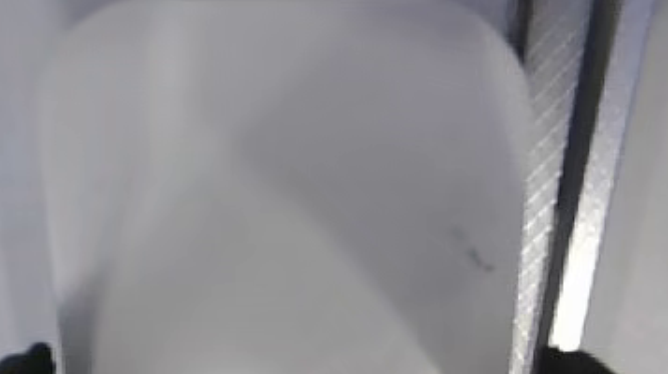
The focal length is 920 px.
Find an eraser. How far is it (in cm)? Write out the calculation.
Location: (285, 330)
Edges: (62, 345), (511, 345)
Size in pixels = 511 − 62 = 449 px
Real size ≈ 6.2 cm
Distance = focal length × real size / size in pixels = 920 × 6.2 / 449 = 12.7 cm
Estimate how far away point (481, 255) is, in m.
0.12
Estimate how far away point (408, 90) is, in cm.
11.4
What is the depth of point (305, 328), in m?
0.12
